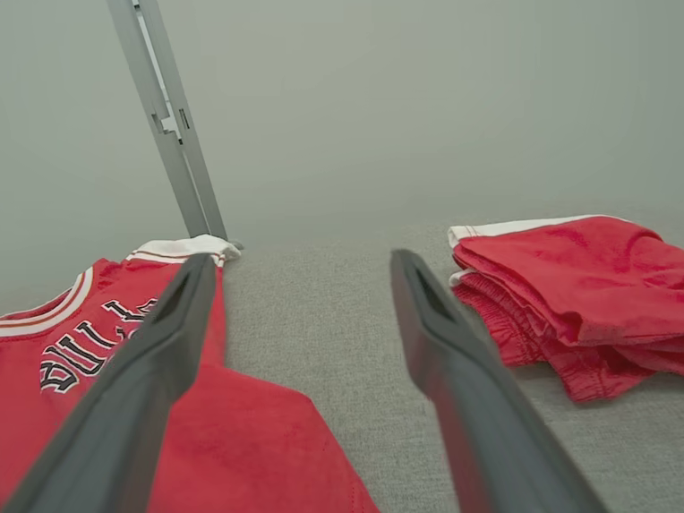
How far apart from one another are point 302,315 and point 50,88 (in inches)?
26.51

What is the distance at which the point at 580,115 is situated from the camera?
2.472ft

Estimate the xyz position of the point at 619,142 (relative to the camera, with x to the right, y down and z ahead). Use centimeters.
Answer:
(46.0, -19.1, 77.8)

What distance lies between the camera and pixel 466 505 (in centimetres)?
7.2

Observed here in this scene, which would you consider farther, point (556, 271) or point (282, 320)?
point (282, 320)

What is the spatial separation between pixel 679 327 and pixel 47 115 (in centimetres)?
89.5

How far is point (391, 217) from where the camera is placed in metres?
0.83

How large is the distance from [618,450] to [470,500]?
0.721 feet

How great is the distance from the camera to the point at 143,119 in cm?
73.4

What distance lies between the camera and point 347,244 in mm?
487

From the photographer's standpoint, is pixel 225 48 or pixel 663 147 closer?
pixel 225 48

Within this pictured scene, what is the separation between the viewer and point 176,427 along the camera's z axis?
24.9cm

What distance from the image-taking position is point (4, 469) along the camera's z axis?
0.25 m

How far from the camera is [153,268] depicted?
471 millimetres

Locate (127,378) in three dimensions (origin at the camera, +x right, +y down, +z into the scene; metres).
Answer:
(-0.034, 0.020, 0.068)

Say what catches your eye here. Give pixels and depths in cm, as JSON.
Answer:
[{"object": "garment", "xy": [71, 383], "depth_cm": 29.8}]

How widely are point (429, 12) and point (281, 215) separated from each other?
41.5 centimetres

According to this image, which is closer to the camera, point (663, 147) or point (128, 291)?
point (128, 291)
